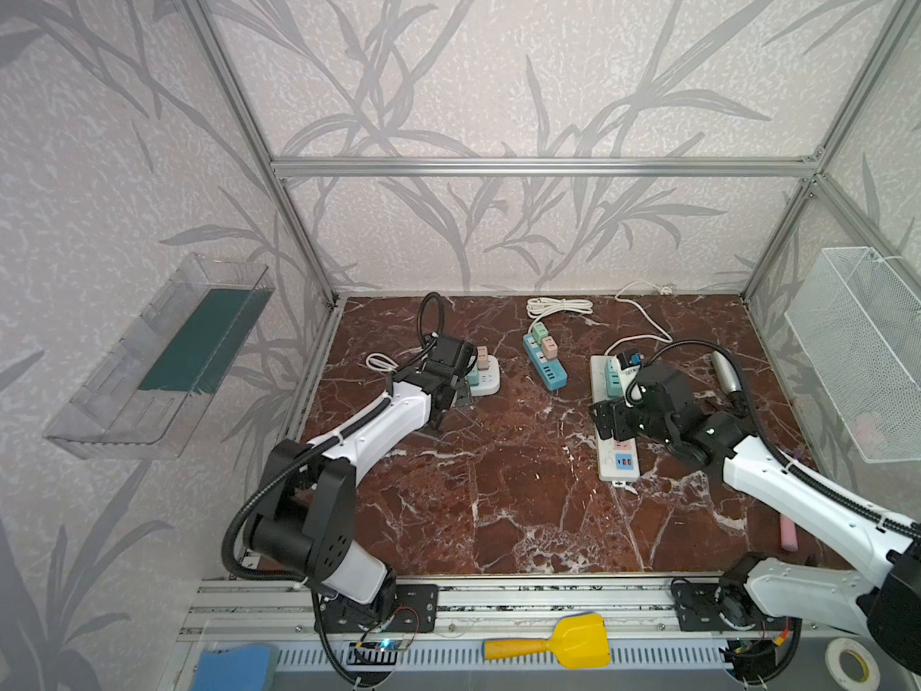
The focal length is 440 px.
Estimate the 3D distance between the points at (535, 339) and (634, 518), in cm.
45.9
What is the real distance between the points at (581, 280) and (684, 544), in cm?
71.0
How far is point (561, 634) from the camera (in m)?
0.734
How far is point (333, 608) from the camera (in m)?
0.751
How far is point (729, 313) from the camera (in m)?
1.213
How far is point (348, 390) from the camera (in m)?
1.056
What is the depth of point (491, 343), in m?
1.141
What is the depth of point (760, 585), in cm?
62.2
